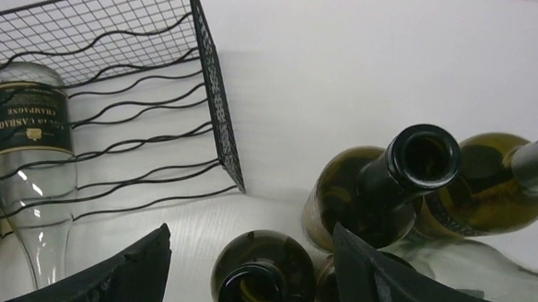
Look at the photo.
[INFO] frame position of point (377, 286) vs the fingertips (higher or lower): Lower.
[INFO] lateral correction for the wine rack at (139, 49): Left.
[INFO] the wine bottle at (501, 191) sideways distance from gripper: Right: 15.9 cm.
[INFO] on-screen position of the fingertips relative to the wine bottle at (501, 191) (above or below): Below.
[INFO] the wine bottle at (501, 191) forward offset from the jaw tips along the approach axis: 6.6 cm.
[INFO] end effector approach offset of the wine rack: 38.2 cm.
